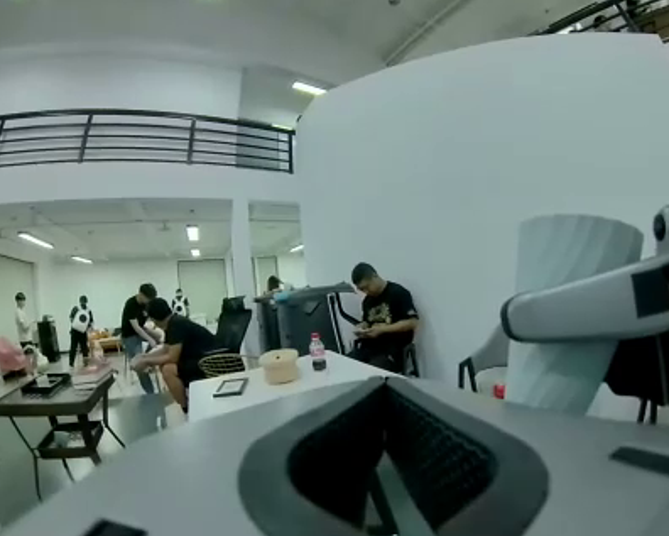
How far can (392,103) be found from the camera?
193.8 cm

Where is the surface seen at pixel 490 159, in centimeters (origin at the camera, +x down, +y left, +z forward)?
(-65.0, -91.9, 125.8)

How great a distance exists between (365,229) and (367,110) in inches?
47.27

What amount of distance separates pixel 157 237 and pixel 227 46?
3955 mm

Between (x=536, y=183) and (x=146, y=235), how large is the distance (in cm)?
632.5

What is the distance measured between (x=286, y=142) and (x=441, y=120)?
3.131 meters

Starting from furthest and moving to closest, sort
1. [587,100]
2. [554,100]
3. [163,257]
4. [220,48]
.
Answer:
[163,257]
[220,48]
[554,100]
[587,100]

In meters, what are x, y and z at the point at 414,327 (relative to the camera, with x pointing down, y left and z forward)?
(0.427, -0.558, 1.721)

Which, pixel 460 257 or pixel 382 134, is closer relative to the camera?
pixel 460 257

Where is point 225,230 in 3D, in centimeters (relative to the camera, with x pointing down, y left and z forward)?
(-77.6, 236.4, 539.0)

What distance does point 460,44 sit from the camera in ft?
12.133

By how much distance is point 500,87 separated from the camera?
1.119 metres

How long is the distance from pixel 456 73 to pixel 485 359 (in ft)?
6.215

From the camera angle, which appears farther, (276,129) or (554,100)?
(276,129)

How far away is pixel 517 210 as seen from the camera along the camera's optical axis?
115.4 centimetres

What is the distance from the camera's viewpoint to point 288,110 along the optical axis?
5144 millimetres

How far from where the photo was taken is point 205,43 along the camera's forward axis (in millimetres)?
3263

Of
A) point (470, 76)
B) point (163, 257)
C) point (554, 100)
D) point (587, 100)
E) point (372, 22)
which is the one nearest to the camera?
point (587, 100)

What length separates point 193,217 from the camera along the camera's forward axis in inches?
172.12

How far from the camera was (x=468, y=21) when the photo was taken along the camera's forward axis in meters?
3.268

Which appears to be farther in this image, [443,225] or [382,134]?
[382,134]

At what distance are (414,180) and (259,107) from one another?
460.2 cm

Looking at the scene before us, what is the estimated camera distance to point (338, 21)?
3.940 m
